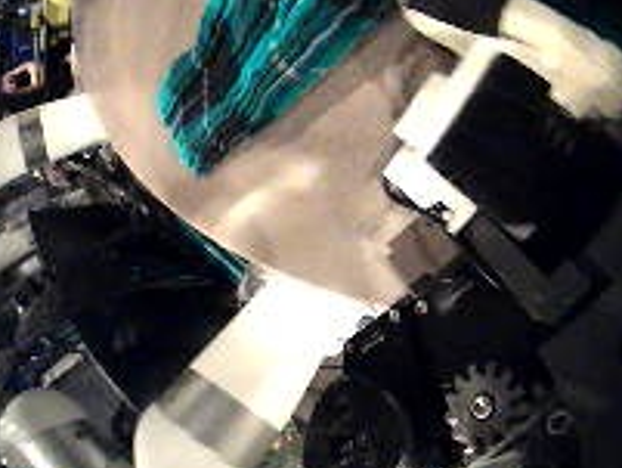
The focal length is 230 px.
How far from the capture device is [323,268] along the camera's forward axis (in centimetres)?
11.7

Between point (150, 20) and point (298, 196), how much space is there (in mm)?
149

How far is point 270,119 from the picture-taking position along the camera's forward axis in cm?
8.3

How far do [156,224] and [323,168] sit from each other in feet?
1.114

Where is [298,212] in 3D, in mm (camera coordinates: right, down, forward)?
(-6, -10, 106)

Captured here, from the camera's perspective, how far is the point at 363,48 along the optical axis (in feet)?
0.180

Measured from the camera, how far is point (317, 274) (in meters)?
0.122

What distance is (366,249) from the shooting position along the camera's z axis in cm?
9.8

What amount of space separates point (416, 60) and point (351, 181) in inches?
1.85

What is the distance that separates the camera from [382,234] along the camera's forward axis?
90 mm

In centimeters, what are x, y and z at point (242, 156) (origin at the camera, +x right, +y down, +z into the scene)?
(-3.3, -3.6, 10.4)

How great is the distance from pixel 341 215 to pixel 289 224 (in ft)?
0.097

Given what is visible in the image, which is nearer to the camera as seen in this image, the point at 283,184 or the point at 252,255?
the point at 283,184

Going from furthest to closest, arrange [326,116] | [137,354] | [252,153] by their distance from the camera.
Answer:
[137,354] → [252,153] → [326,116]

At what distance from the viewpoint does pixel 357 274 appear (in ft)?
0.356

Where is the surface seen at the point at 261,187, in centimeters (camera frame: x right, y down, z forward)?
(-2.4, -2.2, 10.9)

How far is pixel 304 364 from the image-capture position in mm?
201

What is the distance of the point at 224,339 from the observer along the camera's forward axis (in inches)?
7.63

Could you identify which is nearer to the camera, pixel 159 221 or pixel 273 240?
pixel 273 240

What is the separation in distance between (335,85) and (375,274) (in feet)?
0.260

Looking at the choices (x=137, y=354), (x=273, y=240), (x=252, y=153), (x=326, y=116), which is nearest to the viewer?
(x=326, y=116)

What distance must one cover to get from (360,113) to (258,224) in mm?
80

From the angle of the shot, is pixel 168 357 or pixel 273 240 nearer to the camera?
pixel 273 240
